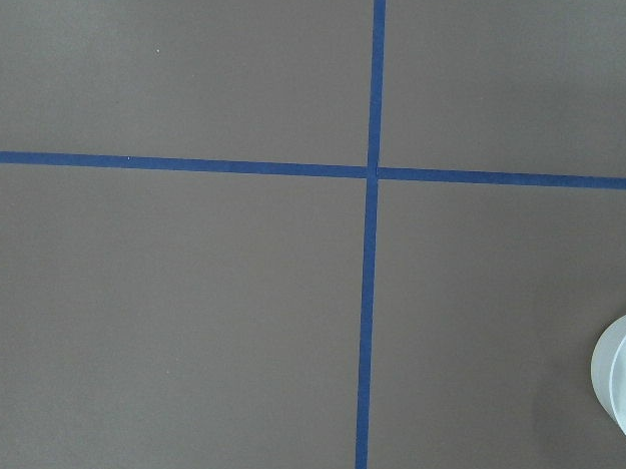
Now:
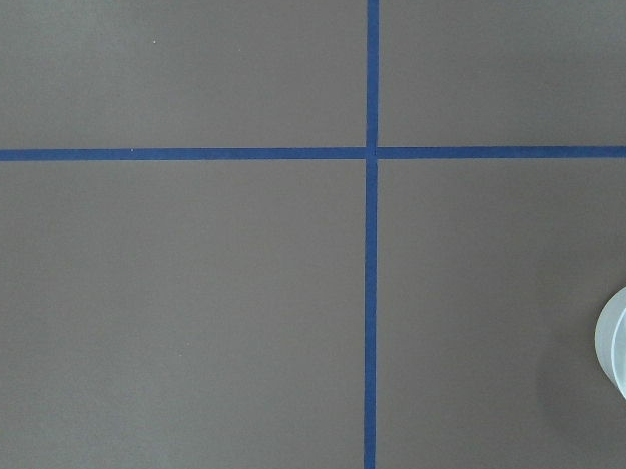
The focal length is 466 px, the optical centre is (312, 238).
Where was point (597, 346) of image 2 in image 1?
[593, 376]
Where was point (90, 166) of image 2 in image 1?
[84, 173]
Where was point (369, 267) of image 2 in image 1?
[366, 287]
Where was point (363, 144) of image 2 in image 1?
[364, 164]
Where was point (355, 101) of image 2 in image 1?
[358, 120]
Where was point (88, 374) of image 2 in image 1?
[67, 389]
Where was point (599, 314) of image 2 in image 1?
[595, 343]
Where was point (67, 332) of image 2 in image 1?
[48, 344]
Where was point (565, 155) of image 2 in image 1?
[564, 184]
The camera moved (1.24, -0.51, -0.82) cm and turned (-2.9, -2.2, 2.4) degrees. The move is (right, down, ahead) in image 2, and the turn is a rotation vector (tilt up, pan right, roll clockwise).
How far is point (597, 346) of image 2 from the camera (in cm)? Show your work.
Same point in image 1: (593, 376)
Lens distortion: small
Corrected for the turn = (593, 376) rotated by (2.9, 2.2, -2.4) degrees = (619, 341)
Disparity in x = 619 - 597 = 22 px
Pixels from centre = 619 - 312 = 307 px
Depth = (focal length * move right - pixels from centre * move ahead) / disparity = (466 * 1.24 - 307 * (-0.82)) / 22 = (577.84 - (-251.74)) / 22 = 829.58 / 22 = 37.7 cm
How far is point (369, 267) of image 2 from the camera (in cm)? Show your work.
Same point in image 1: (366, 287)
Lens distortion: small
Corrected for the turn = (366, 287) rotated by (2.9, 2.2, -2.4) degrees = (385, 261)
Disparity in x = 385 - 369 = 16 px
Pixels from centre = 385 - 312 = 73 px
Depth = (focal length * move right - pixels from centre * move ahead) / disparity = (466 * 1.24 - 73 * (-0.82)) / 16 = (577.84 - (-59.86)) / 16 = 637.7 / 16 = 39.9 cm
